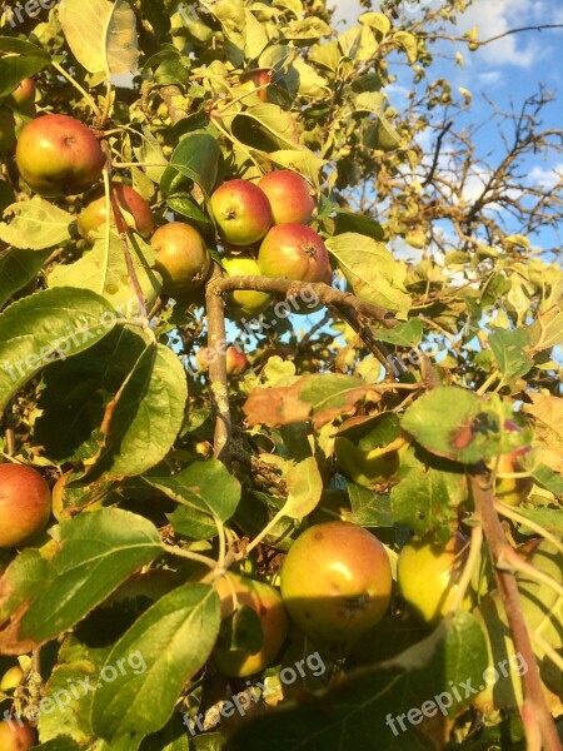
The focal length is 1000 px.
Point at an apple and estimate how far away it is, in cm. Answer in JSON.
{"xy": [335, 582], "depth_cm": 48.1}
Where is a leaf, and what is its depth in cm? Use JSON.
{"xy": [163, 660], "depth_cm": 42.2}
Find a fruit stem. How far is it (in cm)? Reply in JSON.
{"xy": [78, 88], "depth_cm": 61.9}
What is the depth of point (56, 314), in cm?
51.1
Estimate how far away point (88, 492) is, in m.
0.51
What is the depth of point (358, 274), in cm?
68.1
